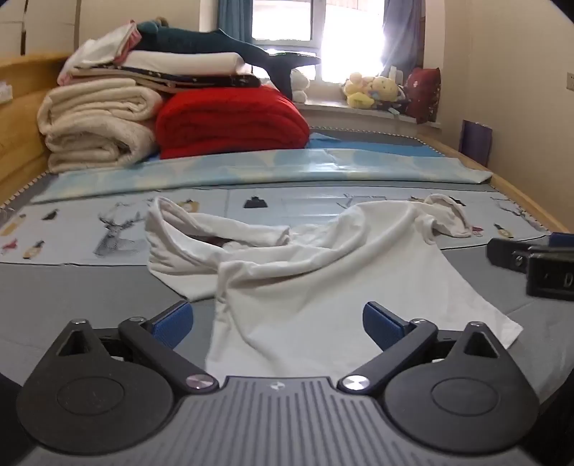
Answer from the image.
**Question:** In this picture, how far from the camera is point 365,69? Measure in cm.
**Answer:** Point 365,69 sits about 185.9 centimeters away.

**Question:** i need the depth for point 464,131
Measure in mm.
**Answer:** I'd say 1190 millimeters.

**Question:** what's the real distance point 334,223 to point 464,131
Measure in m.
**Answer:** approx 1.345 meters

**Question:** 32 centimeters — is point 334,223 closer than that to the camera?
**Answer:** nope

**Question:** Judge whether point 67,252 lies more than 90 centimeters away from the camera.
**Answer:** nope

